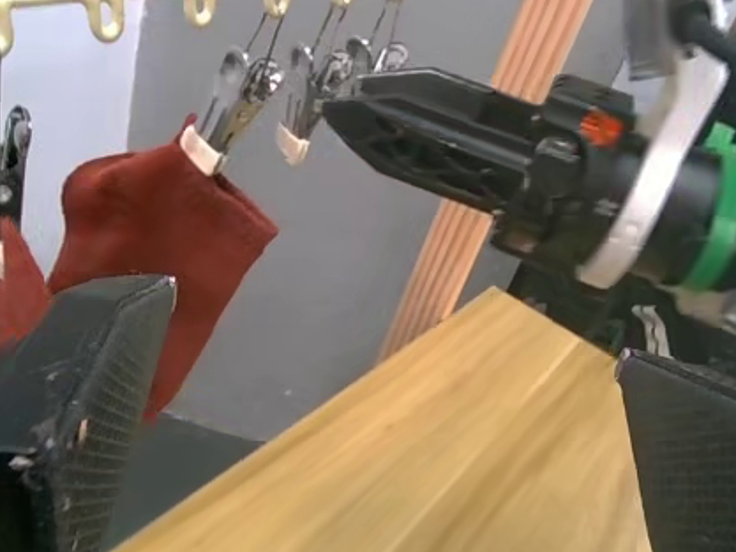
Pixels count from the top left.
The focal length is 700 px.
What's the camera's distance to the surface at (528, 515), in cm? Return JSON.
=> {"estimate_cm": 41.1}
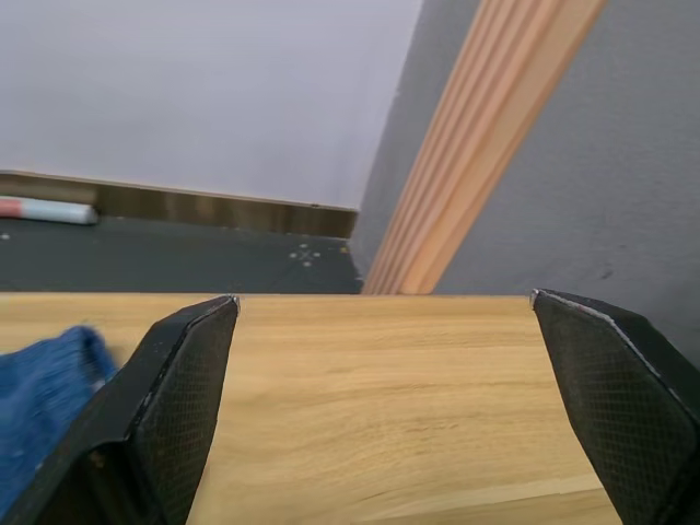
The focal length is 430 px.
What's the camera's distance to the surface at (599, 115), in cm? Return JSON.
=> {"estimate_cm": 55.6}
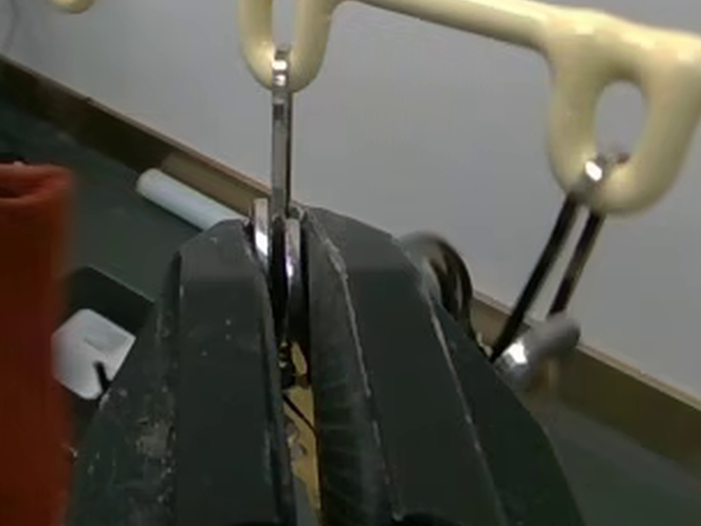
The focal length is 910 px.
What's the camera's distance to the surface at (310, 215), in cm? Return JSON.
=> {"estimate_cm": 9.9}
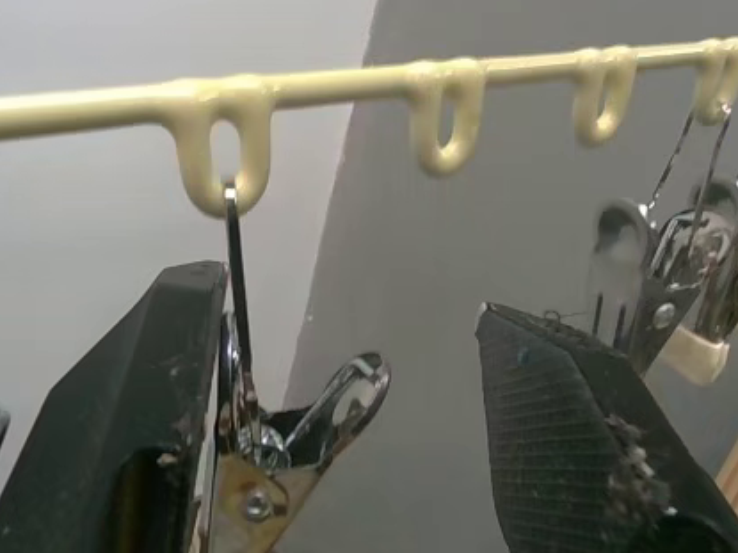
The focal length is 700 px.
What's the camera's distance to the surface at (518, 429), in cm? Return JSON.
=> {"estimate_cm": 8.8}
